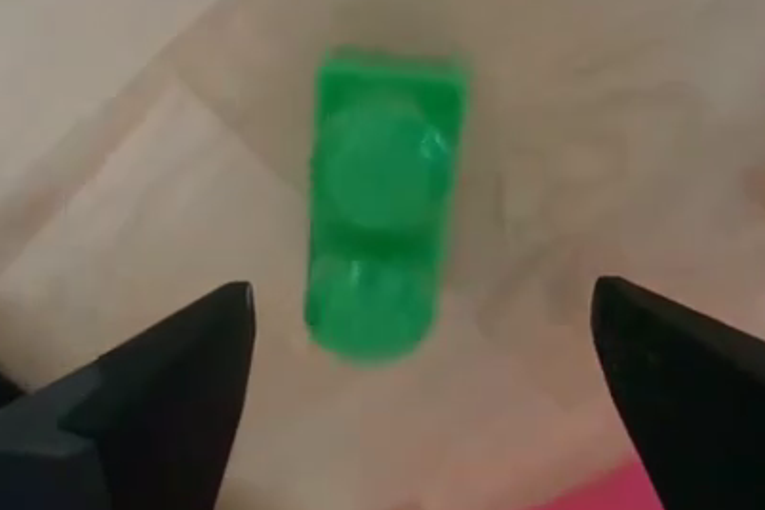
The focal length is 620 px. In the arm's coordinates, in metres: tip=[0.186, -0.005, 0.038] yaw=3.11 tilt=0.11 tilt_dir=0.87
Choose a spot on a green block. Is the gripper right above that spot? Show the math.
Green block: pixel (385, 210)
Spot straight below the gripper: (421, 274)
Error right in the picture ~ -0.008 m
Error up in the picture ~ 0.016 m
Picture right, in the arm's axes = (cos(yaw), sin(yaw)) = (cos(3.11), sin(3.11)) = (-1.000, 0.032)
Picture up, in the arm's axes = (-sin(yaw), cos(yaw)) = (-0.032, -1.000)
Move = error right * picture right + error up * picture up = -0.008 * (-1.000, 0.032) + 0.016 * (-0.032, -1.000) = (0.007, -0.016) m
Goal = tip + move = (0.186, -0.005) + (0.007, -0.016) = (0.193, -0.021) m
Distance to move = sqrt(0.007**2 + (-0.016)**2) = 0.017 m
Lined up (within 0.02 m)? 0.017 < 0.02, so yes
